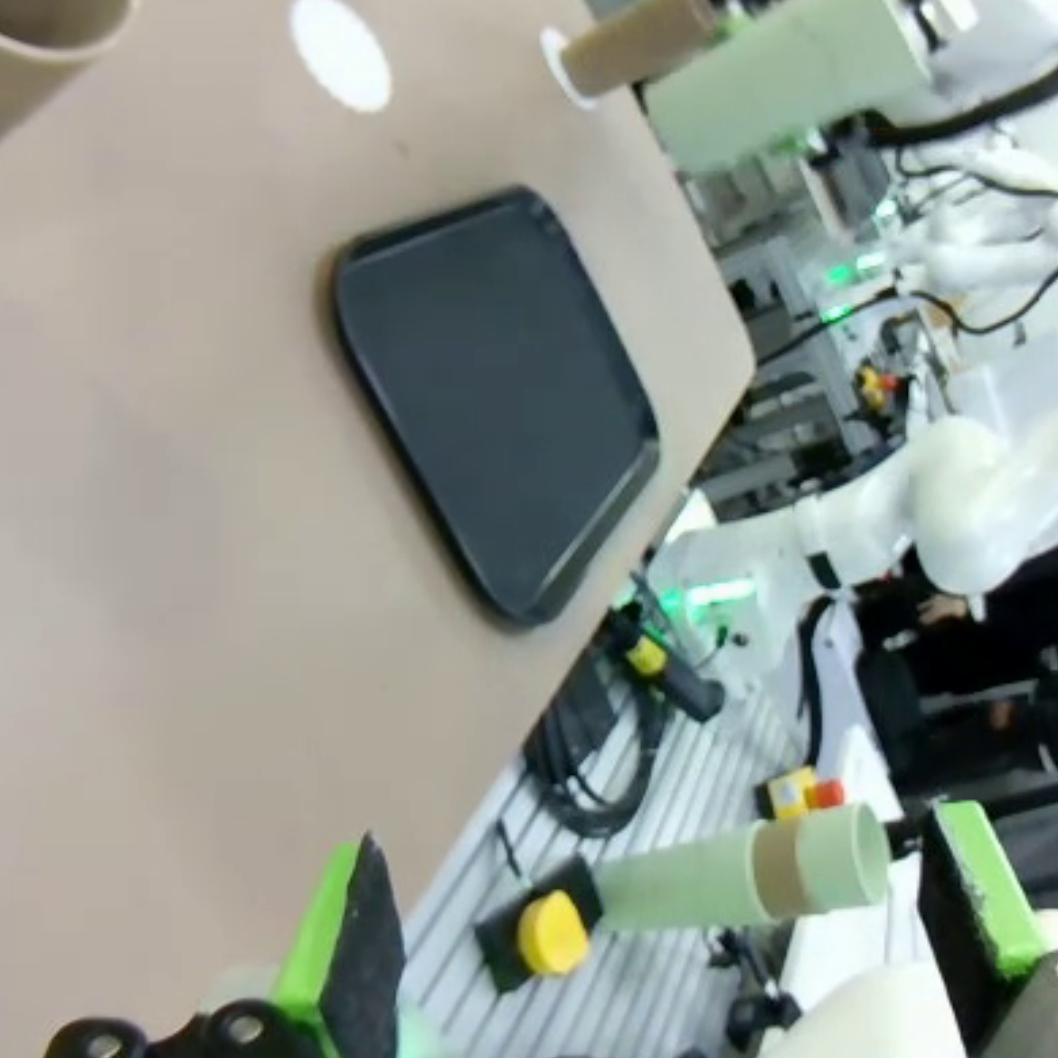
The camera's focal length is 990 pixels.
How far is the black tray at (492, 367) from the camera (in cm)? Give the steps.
Real size ≈ 26.2 cm
Edges: (420, 221), (590, 561)
Size in the image = √((590 − 420)² + (561 − 221)²) = 380 px
Distance from the camera = focal length × real size / size in the image = 990 × 26.2 / 380 = 68.3 cm
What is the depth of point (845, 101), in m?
0.538
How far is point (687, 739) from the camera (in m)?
1.067
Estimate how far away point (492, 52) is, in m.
0.836
